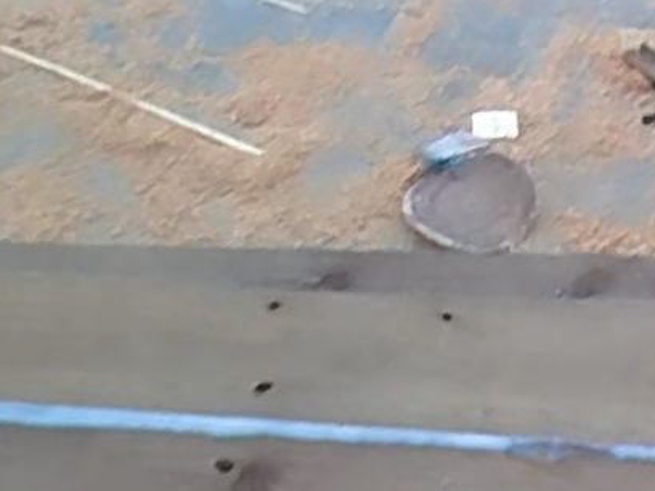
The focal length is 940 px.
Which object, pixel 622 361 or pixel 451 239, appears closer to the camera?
pixel 622 361

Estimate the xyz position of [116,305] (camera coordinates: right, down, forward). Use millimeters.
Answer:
(-102, 29, 459)

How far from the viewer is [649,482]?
1.206ft

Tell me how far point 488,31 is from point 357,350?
109.8cm

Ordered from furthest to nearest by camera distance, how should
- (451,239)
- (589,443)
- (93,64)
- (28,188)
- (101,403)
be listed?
(93,64)
(28,188)
(451,239)
(101,403)
(589,443)

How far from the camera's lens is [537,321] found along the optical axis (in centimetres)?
42.8

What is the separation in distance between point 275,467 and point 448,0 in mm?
1225

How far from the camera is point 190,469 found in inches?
15.63

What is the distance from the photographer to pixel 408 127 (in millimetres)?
1304

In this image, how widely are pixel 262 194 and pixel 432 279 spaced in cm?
83.1

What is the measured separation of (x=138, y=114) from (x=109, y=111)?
0.05 meters

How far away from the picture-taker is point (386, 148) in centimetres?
128.4

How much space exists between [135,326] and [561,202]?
82.6 cm

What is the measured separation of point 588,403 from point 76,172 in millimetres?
1068

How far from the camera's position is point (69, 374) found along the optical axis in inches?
17.20

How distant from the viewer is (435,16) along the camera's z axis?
4.801 ft

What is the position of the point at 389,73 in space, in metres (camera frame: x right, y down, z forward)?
(0.091, -0.254, 1.387)

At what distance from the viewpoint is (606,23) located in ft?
4.62

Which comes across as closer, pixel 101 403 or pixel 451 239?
pixel 101 403

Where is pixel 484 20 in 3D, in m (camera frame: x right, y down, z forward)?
(0.242, -0.348, 1.452)

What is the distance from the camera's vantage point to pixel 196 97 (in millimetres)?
1416

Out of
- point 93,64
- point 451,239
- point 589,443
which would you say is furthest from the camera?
point 93,64

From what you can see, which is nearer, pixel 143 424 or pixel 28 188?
pixel 143 424
